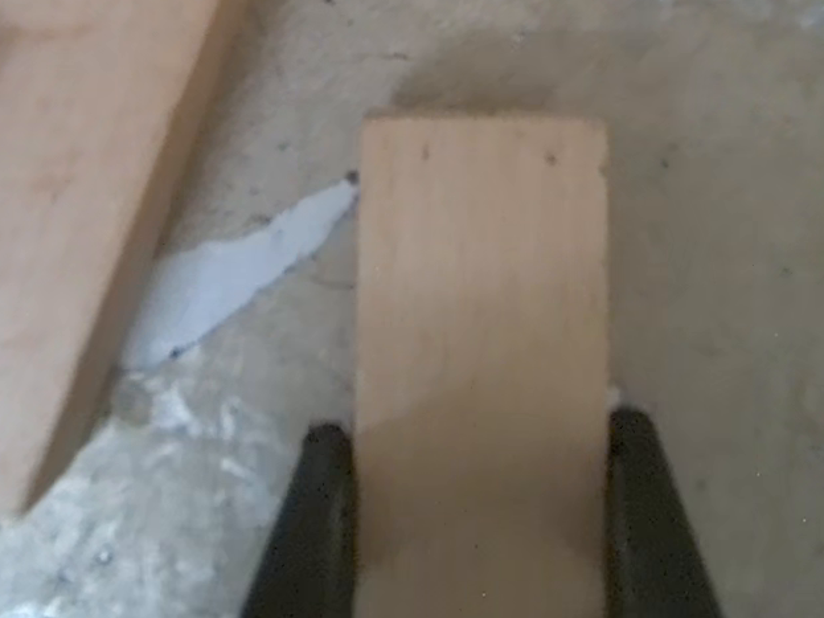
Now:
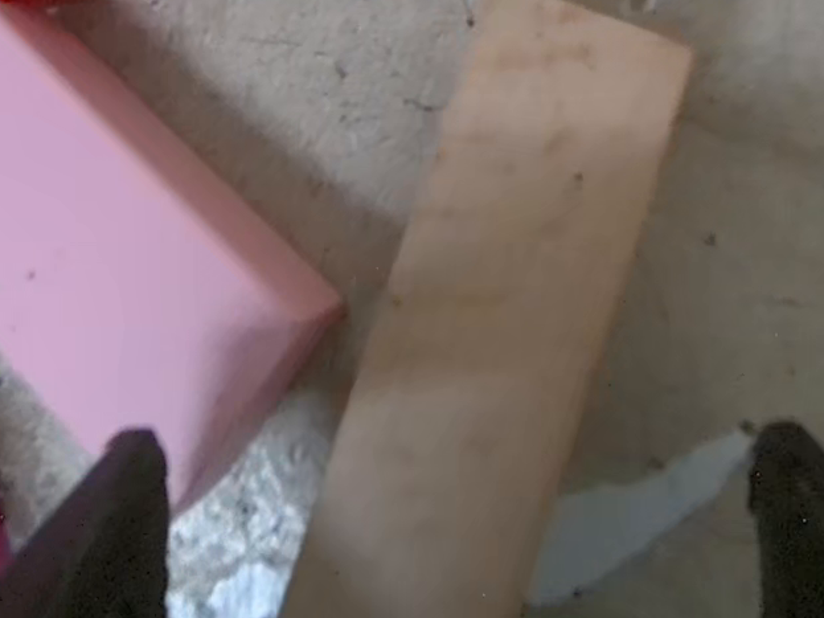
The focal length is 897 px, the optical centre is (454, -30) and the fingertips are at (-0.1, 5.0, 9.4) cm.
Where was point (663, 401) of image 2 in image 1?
[274, 157]
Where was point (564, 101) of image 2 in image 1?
out of view
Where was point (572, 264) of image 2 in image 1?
out of view
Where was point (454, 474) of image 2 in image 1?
[18, 218]
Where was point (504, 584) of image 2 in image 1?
[71, 332]
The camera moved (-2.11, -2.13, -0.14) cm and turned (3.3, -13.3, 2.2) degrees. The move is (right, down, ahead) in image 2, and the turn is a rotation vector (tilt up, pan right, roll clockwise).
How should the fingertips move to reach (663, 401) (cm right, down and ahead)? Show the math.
Same point in image 1: (274, 157)
Lens distortion: small, but non-square pixels can throw off triangulation
Depth: about 10.8 cm
Right of the camera: about 2.5 cm
Down from the camera: about 4.9 cm
Offset = (right, down, depth) - fingertips = (2.5, 4.9, 10.8) - (-0.1, 5.0, 9.4) = (2.6, -0.1, 1.4) cm
Would closing now pinch that exact spot? maybe
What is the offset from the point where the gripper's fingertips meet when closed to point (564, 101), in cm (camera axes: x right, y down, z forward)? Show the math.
Same point in image 1: out of view, so can't triangulate
Depth: about 10.2 cm
Right of the camera = (x - centre x) * depth / focal length = (564 - 454) * 10.2 / 897 = 1.3 cm
Down from the camera = (y - centre y) * depth / focal length = (101 - (-30)) * 10.2 / 897 = 1.5 cm
Offset = (right, down, depth) - fingertips = (1.3, 1.5, 10.2) - (-0.1, 5.0, 9.4) = (1.4, -3.5, 0.8) cm
Would closing now pinch that exact spot? no
